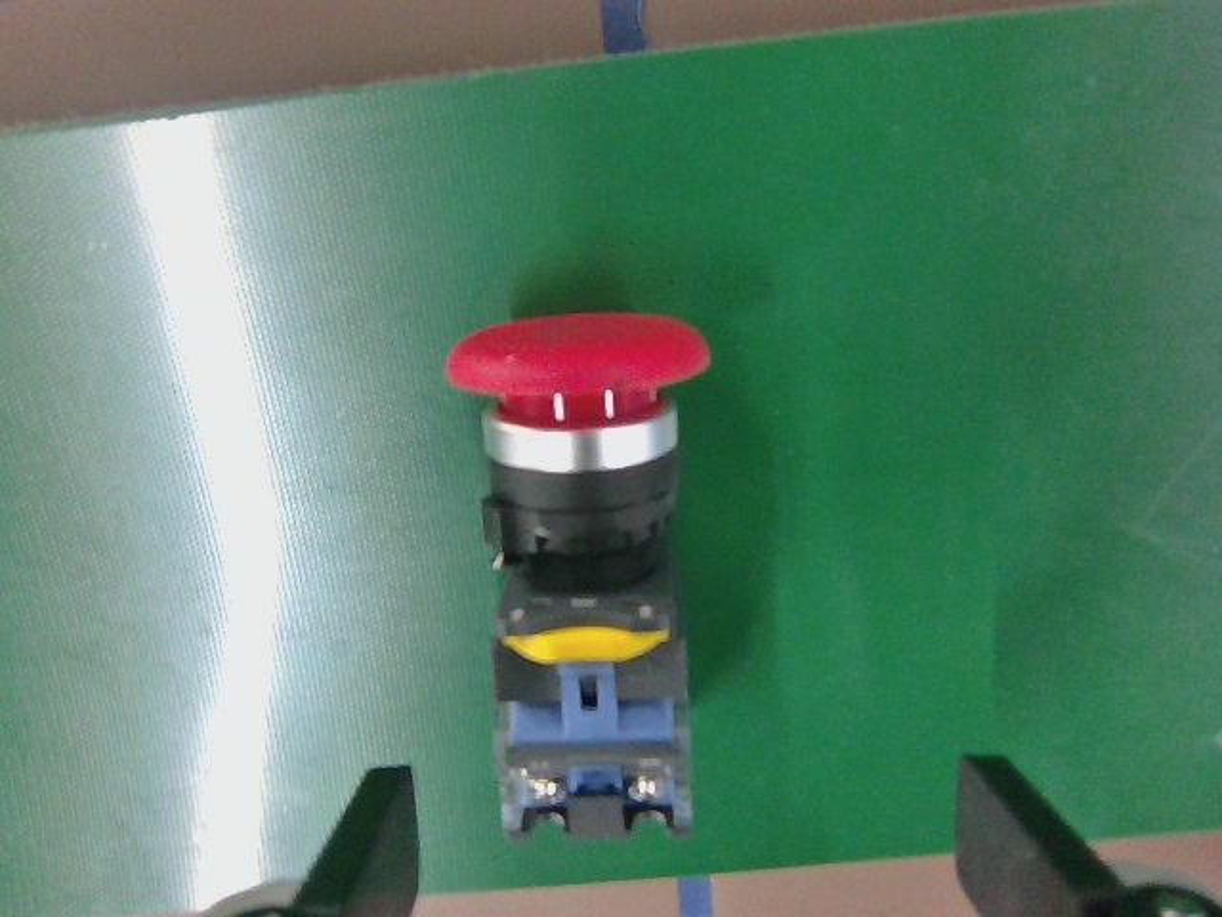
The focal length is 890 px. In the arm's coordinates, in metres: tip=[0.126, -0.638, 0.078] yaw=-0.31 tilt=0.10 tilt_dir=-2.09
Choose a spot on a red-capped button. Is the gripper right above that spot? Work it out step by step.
Red-capped button: at (587, 367)
Going straight down, the gripper lands at: (678, 755)
Gap right in the picture ≈ -0.013 m
Gap up in the picture ≈ 0.077 m
Picture right, in the arm's axes = (cos(yaw), sin(yaw)) = (cos(-0.31), sin(-0.31)) = (0.952, -0.305)
Picture up, in the arm's axes = (-sin(yaw), cos(yaw)) = (0.305, 0.952)
Move = gap right × picture right + gap up × picture up = -0.013 × (0.952, -0.305) + 0.077 × (0.305, 0.952) = (0.011, 0.077) m
New position = tip + move = (0.126, -0.638) + (0.011, 0.077) = (0.137, -0.561) m
Distance to move = √(0.011² + 0.077²) = 0.078 m
Lined up (within 0.02 m)? 0.078 ≥ 0.02, so no
